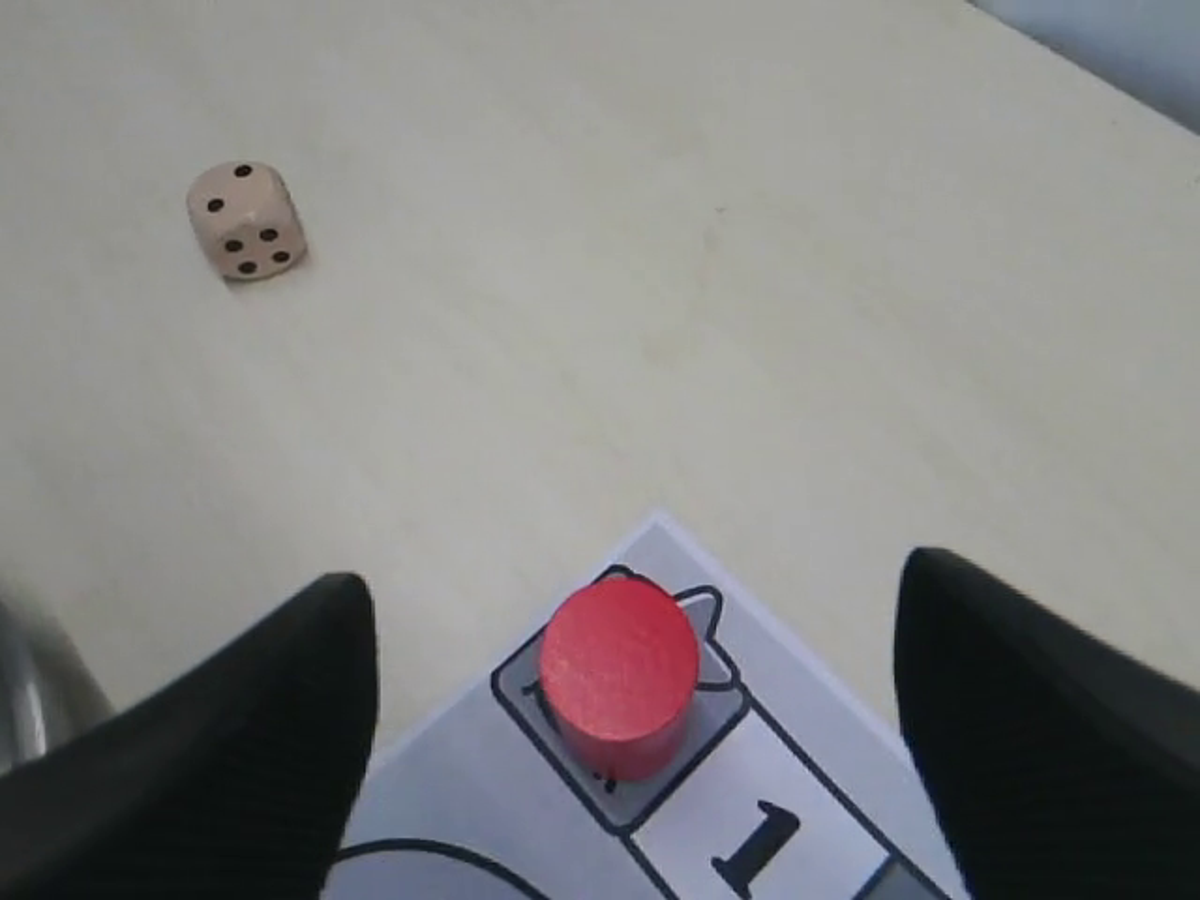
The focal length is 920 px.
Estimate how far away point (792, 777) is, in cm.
23.4
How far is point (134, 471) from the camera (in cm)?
28.6
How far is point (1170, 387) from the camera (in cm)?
28.7
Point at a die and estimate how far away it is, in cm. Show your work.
Location: (244, 216)
Endpoints: (222, 163), (267, 276)
Apparent span = sqrt((267 - 222)**2 + (276 - 163)**2) = 122 px
True span ~ 3.9 cm
Depth = focal length * true span / apparent span = 920 * 3.9 / 122 = 29.4 cm
